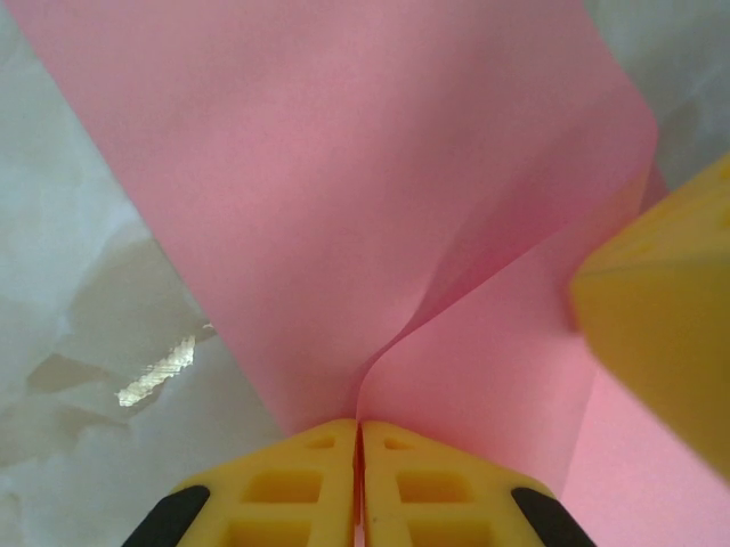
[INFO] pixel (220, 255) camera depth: 8.7 cm
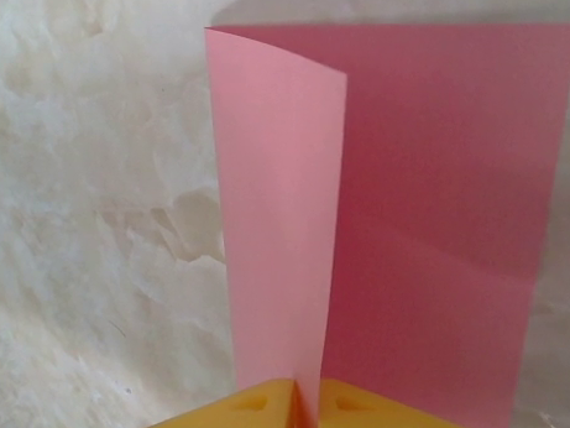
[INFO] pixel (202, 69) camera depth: 14.3 cm
